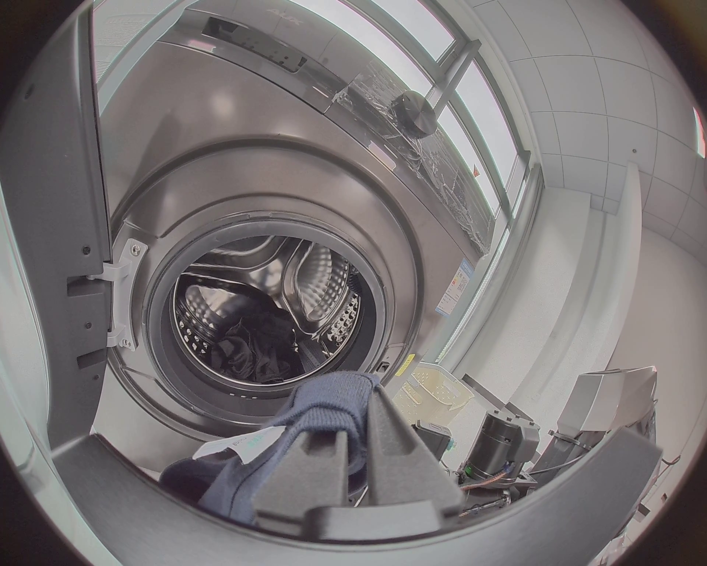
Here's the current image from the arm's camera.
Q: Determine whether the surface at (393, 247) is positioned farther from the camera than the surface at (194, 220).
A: Yes
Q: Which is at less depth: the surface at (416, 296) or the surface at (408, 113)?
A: Of the two, the surface at (416, 296) and the surface at (408, 113), the one nearest the camera is the surface at (408, 113).
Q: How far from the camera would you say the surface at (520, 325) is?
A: The distance from the camera to the surface at (520, 325) is 1.600 m.
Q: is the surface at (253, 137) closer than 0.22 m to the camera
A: Yes
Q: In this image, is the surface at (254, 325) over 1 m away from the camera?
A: No
